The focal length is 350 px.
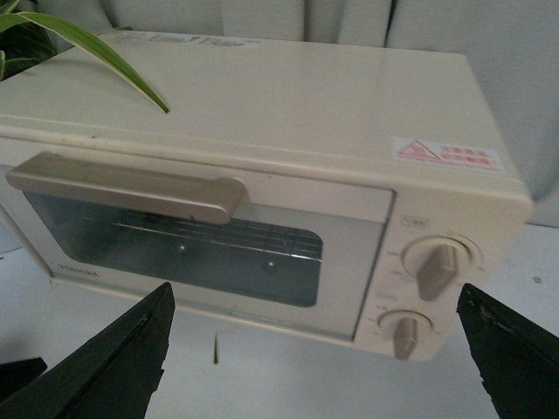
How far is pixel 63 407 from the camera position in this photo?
0.057m

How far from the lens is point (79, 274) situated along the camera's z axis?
33.0 centimetres

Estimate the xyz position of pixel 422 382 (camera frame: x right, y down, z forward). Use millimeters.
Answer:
(126, 150, 305)

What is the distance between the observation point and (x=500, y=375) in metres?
0.083

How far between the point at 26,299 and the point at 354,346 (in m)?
0.345

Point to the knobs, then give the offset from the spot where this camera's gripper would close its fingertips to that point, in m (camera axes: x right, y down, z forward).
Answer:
[434, 266], offset (0.077, 0.007, 0.089)

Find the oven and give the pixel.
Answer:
(288,97)

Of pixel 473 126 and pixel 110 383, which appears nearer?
pixel 110 383

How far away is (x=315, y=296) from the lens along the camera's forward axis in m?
0.261

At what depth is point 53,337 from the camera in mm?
338

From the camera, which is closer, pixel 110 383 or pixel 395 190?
pixel 110 383

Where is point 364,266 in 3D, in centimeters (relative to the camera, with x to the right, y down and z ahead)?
(5.4, 3.4, 22.1)

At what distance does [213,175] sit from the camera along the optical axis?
0.194 metres

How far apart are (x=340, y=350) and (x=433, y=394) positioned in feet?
0.282

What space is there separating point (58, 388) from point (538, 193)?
486 millimetres

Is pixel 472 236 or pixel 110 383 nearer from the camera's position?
pixel 110 383

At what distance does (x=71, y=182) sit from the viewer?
0.191 metres

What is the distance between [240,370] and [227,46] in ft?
0.992

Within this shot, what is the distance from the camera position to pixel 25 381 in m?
0.221
